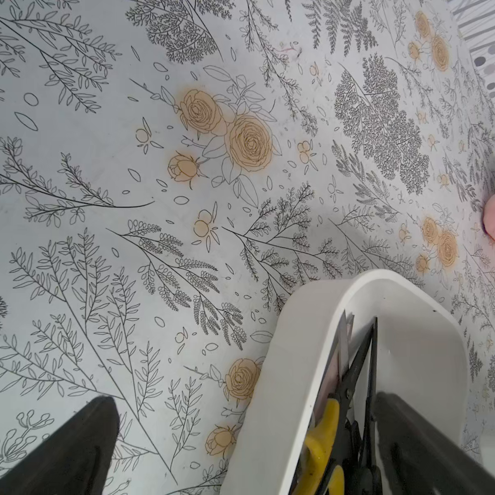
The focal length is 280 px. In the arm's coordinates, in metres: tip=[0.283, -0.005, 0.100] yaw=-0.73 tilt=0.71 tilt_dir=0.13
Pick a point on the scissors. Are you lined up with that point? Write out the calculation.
Scissors: pixel (340, 470)
Spot straight below the gripper: (170, 342)
Offset right in the picture ≈ 0.104 m
Offset up in the picture ≈ -0.084 m
Picture right, in the arm's axes = (cos(yaw), sin(yaw)) = (cos(-0.73), sin(-0.73)) = (0.745, -0.667)
Picture up, in the arm's axes = (-sin(yaw), cos(yaw)) = (0.667, 0.745)
Move = offset right × picture right + offset up × picture up = 0.104 × (0.745, -0.667) + (-0.084) × (0.667, 0.745) = (0.021, -0.132) m
New position = tip + move = (0.283, -0.005) + (0.021, -0.132) = (0.304, -0.137) m
Length of the move = √(0.021² + (-0.132)²) = 0.134 m
Lined up (within 0.02 m)? 0.134 ≥ 0.02, so no
